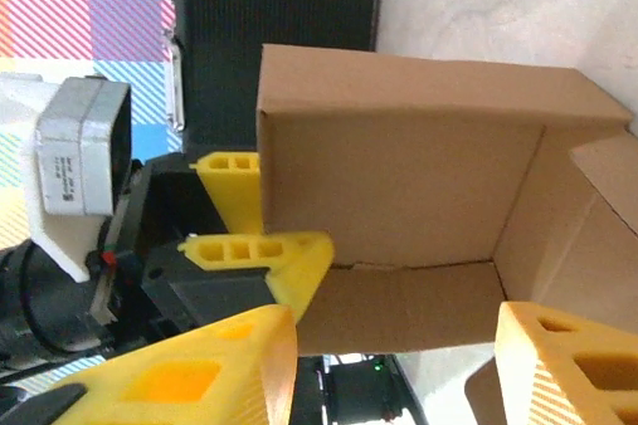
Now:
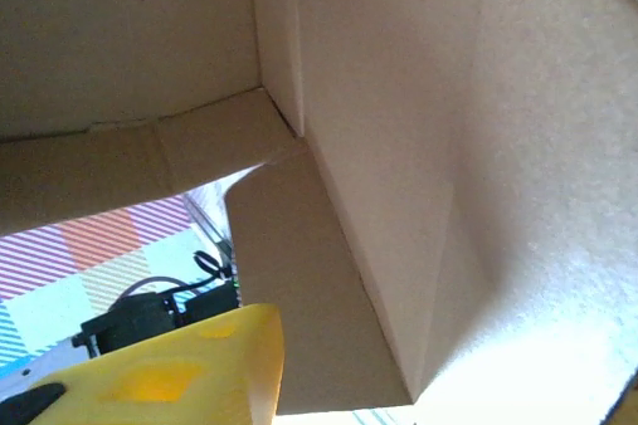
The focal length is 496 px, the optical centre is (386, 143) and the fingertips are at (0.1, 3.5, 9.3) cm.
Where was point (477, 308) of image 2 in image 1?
out of view
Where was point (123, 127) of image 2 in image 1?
[377, 270]
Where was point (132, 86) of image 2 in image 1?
[398, 242]
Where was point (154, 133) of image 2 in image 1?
[399, 283]
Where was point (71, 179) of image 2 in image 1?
[336, 315]
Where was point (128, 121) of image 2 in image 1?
[382, 265]
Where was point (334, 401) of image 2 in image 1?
out of view
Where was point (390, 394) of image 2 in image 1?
out of view
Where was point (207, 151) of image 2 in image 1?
[440, 314]
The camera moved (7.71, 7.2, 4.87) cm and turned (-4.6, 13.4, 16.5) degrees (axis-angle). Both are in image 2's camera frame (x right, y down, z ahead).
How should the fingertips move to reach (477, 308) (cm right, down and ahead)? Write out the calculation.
Same point in image 1: out of view, so can't triangulate
Depth by eye: about 10.0 cm
Right of the camera = (x - centre x) * depth / focal length = (477 - 386) * 10.0 / 496 = 1.8 cm
Down from the camera = (y - centre y) * depth / focal length = (308 - 143) * 10.0 / 496 = 3.3 cm
Offset = (right, down, depth) - fingertips = (1.8, 3.3, 10.0) - (0.1, 3.5, 9.3) = (1.7, -0.2, 0.7) cm
If I closed now, would that point be between the fingertips? maybe
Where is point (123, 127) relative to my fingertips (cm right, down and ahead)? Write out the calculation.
Same point in image 1: (377, 270)
Lens distortion: small
With the camera's turn undone = (377, 270) rotated by (4.6, -13.4, -16.5) degrees = (293, 245)
Parallax in x = 293 - 123 = 170 px
Pixels from centre = 293 - 386 = -93 px
Depth = (focal length * move right - pixels from centre * move ahead) / parallax = (496 * 7.71 - (-93) * 4.87) / 170 = (3824.16 - (-452.91)) / 170 = 4277.07 / 170 = 25.2 cm
Right of the camera = (x - centre x) * depth / focal length = (123 - 386) * 25.2 / 496 = -13.4 cm
Down from the camera = (y - centre y) * depth / focal length = (127 - 143) * 25.2 / 496 = -0.8 cm
Offset = (right, down, depth) - fingertips = (-13.4, -0.8, 25.2) - (0.1, 3.5, 9.3) = (-13.5, -4.3, 15.9) cm
If I closed now, would that point be between the fingertips? no
